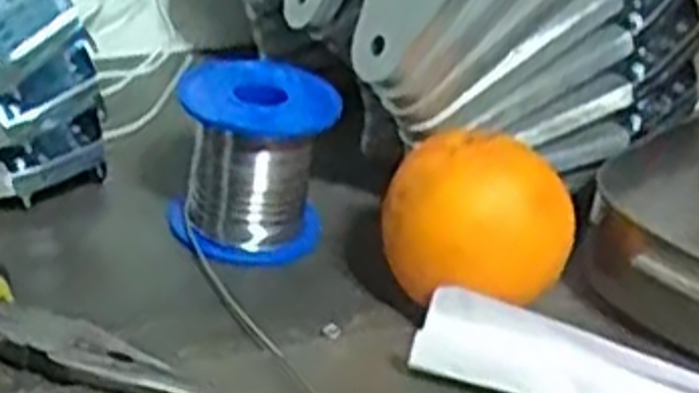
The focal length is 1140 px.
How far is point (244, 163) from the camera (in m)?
0.45
